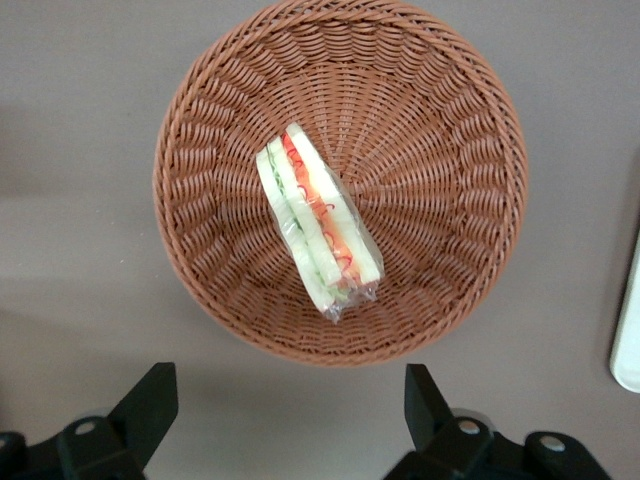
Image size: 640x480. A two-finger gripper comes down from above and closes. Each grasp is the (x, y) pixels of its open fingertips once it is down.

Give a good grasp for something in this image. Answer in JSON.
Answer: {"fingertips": [[279, 268], [372, 211]]}

